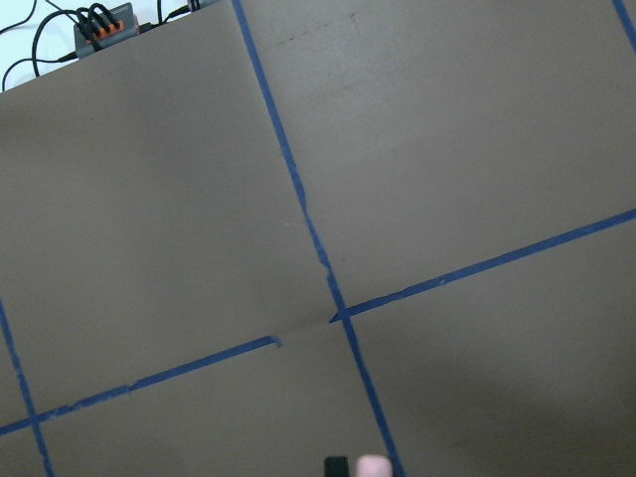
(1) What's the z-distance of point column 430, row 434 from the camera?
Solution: ~49.4 centimeters.
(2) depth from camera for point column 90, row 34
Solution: ~61.6 centimeters.
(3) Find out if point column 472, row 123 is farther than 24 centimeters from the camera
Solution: Yes.
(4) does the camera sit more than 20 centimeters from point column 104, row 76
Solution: Yes.
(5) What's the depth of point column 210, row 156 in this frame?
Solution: ~54.1 centimeters.
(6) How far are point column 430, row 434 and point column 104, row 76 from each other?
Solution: ~56.5 centimeters.
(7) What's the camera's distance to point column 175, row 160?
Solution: ~54.6 centimeters.
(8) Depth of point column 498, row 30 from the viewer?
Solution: ~51.2 centimeters.
